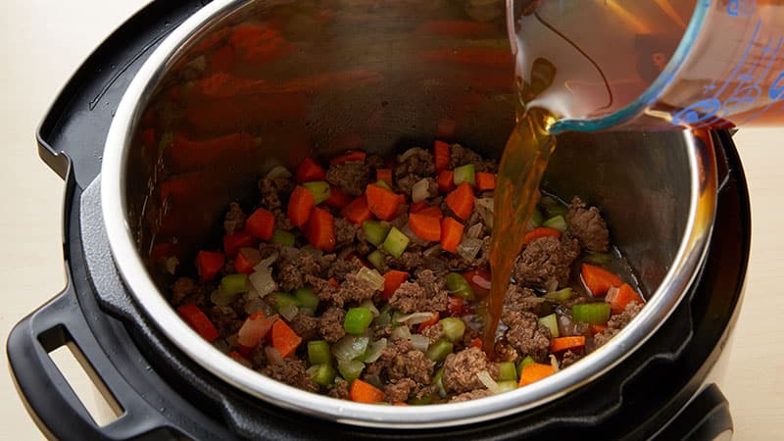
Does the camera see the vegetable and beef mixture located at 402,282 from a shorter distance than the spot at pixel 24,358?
No
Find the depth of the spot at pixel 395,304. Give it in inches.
24.5 inches
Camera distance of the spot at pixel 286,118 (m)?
0.649 metres
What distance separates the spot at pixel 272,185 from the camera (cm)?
65.8 centimetres
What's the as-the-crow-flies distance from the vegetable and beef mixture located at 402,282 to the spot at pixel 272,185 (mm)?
76 millimetres
